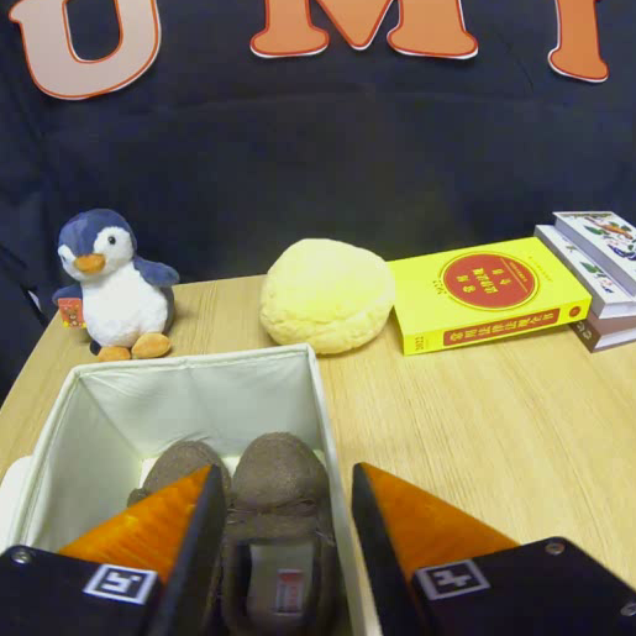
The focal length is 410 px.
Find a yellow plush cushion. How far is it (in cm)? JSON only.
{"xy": [329, 288], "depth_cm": 44.3}
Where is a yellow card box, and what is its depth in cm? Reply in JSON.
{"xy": [488, 292], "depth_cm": 49.2}
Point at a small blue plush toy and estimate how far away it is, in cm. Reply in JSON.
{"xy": [125, 282], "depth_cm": 49.2}
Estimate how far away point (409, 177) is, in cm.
64.9
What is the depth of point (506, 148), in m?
0.605
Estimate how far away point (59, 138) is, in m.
0.609
